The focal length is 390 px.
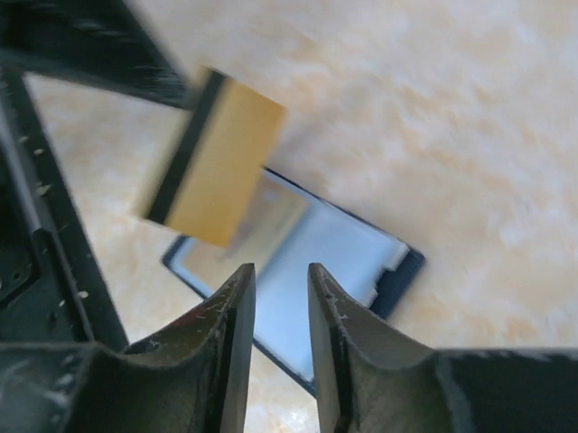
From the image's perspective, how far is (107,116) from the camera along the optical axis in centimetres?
38.5

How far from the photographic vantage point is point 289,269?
0.820 ft

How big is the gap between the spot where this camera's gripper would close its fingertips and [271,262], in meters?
0.11

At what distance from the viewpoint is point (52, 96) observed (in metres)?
0.42

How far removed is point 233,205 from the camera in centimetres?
21.0

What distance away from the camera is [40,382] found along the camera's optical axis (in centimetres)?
3.1

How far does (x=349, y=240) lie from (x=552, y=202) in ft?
0.41

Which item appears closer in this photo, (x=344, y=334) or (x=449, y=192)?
(x=344, y=334)

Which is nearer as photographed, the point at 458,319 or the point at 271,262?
the point at 458,319

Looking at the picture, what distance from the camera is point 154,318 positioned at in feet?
0.92

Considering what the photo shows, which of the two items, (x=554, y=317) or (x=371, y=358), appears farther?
(x=554, y=317)

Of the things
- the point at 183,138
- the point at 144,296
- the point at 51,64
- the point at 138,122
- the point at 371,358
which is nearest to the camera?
the point at 371,358

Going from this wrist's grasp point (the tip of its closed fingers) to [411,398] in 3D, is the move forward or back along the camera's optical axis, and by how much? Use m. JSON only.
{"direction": "back", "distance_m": 0.108}

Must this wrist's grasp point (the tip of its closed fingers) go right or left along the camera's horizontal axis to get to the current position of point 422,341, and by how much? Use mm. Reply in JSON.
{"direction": "right", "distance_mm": 80}

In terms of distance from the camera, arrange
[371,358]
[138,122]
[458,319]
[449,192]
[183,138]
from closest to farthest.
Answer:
[371,358] → [183,138] → [458,319] → [449,192] → [138,122]

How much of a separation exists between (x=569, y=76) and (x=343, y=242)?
19.5 centimetres

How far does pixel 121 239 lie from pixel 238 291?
0.790ft

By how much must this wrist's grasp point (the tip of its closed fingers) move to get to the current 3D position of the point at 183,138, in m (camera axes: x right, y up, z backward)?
(-0.050, 0.061, -0.047)

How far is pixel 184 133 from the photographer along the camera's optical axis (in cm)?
19.6

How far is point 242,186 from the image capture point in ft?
0.69

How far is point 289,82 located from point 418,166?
0.445 feet

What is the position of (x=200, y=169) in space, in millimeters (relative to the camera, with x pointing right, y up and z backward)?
(-46, 24, -201)

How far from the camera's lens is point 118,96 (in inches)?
15.45

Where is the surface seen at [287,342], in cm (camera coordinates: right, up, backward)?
(-0.1, -7.4, -22.8)

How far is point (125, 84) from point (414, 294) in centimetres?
19.4

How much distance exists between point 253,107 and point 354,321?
146mm

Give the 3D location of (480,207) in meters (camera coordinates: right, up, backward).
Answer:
(0.122, 0.006, -0.246)
